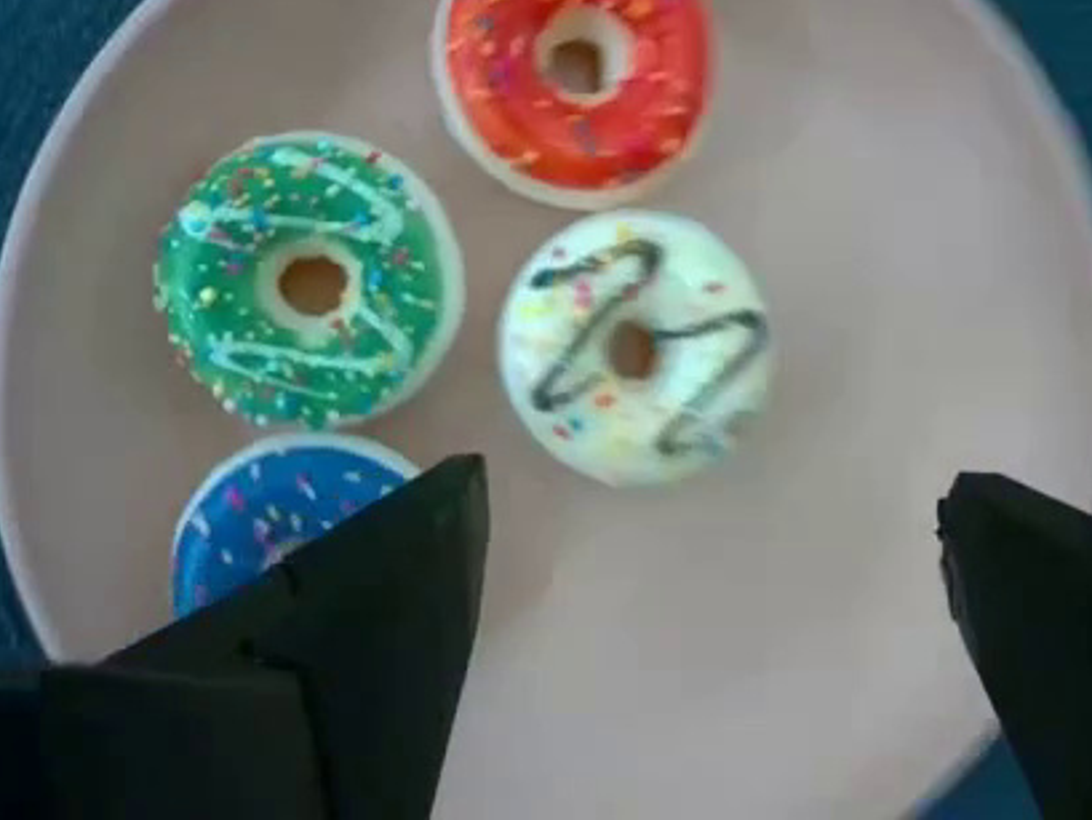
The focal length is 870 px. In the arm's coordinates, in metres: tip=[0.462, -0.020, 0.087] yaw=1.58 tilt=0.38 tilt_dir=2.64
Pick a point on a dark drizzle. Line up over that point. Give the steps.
Dark drizzle: at (700, 329)
Where the gripper would land: (660, 456)
Gap right in the picture ≈ 0.007 m
Gap up in the picture ≈ 0.022 m
Picture right, in the arm's axes = (cos(yaw), sin(yaw)) = (cos(1.58), sin(1.58)) = (-0.009, 1.000)
Picture up, in the arm's axes = (-sin(yaw), cos(yaw)) = (-1.000, -0.009)
Move = gap right × picture right + gap up × picture up = 0.007 × (-0.009, 1.000) + 0.022 × (-1.000, -0.009) = (-0.022, 0.007) m
New position = tip + move = (0.462, -0.020) + (-0.022, 0.007) = (0.440, -0.013) m
Distance to move = √((-0.022)² + 0.007²) = 0.023 m
Lined up to begin with (within 0.02 m)? 0.023 ≥ 0.02, so no
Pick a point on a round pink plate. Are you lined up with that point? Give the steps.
Round pink plate: at (906, 260)
Where the gripper would land: (660, 456)
Gap right in the picture ≈ 0.054 m
Gap up in the picture ≈ 0.037 m
Picture right, in the arm's axes = (cos(yaw), sin(yaw)) = (cos(1.58), sin(1.58)) = (-0.009, 1.000)
Picture up, in the arm's axes = (-sin(yaw), cos(yaw)) = (-1.000, -0.009)
Move = gap right × picture right + gap up × picture up = 0.054 × (-0.009, 1.000) + 0.037 × (-1.000, -0.009) = (-0.037, 0.054) m
New position = tip + move = (0.462, -0.020) + (-0.037, 0.054) = (0.425, 0.034) m
Distance to move = √((-0.037)² + 0.054²) = 0.065 m
Lined up (within 0.02 m)? 0.065 ≥ 0.02, so no
